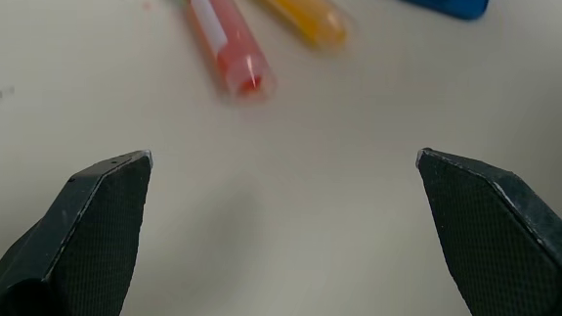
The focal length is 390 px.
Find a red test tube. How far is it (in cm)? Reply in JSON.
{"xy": [243, 69], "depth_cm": 22.4}
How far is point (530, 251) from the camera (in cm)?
6.1
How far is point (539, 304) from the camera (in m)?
0.061
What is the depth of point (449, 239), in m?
0.087
